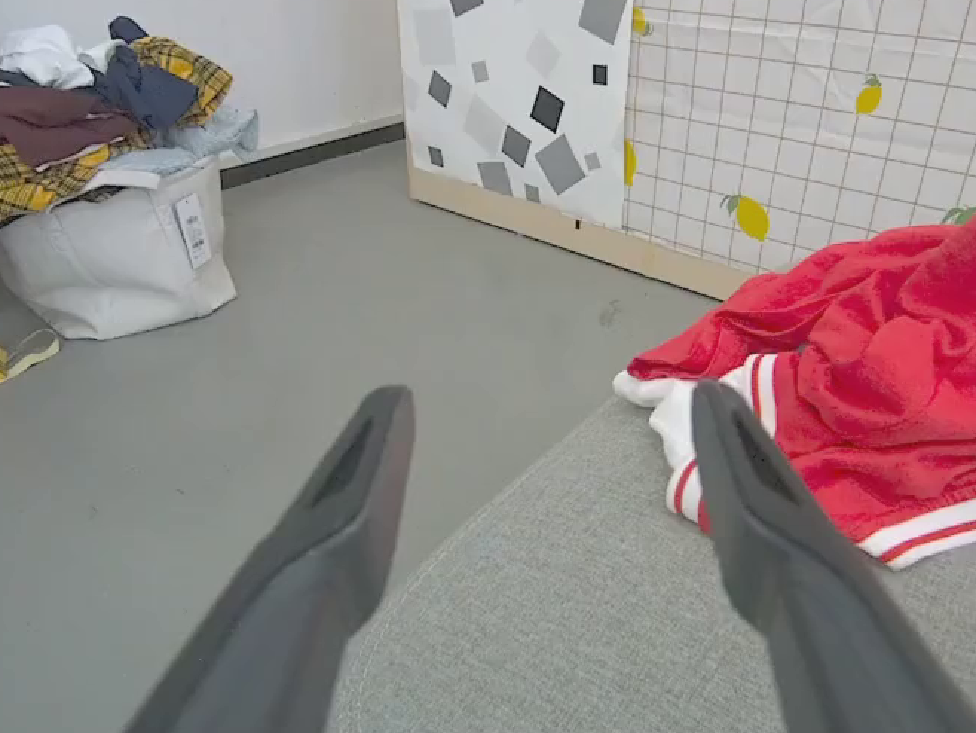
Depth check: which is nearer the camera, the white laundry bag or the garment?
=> the garment
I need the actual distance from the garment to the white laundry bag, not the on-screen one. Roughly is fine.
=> 115 cm
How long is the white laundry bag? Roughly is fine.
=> 34 cm
